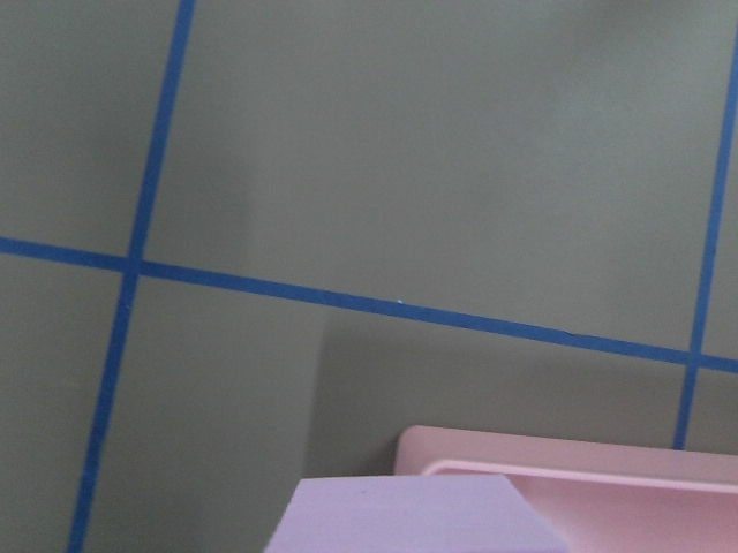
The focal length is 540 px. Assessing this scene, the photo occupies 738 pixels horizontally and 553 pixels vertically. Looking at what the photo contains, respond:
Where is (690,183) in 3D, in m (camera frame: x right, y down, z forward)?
(0.238, -0.070, 0.395)

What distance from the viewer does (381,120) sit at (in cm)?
36.8

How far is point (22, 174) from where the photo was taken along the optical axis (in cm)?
34.0

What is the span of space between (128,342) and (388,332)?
6.74 inches

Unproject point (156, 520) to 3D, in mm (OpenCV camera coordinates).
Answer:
(-140, 159, 351)

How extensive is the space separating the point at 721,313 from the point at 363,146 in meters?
0.29

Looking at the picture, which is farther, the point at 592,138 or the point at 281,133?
the point at 592,138

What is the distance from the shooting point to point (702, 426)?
39.7cm

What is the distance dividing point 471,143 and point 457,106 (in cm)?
2.7

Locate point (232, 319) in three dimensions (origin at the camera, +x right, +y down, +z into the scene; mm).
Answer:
(-91, 27, 357)

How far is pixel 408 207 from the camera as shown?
37.0 centimetres

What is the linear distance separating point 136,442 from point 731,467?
39.2 cm

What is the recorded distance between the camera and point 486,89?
1.234 ft

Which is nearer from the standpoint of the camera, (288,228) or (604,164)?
(288,228)

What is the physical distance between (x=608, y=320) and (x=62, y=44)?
415mm

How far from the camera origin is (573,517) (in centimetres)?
38.2

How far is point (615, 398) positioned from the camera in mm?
389

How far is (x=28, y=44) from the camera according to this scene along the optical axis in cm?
34.0

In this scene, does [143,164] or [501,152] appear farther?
[501,152]

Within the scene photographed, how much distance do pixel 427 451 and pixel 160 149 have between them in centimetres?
25.3

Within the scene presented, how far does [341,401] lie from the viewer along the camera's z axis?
0.36 metres
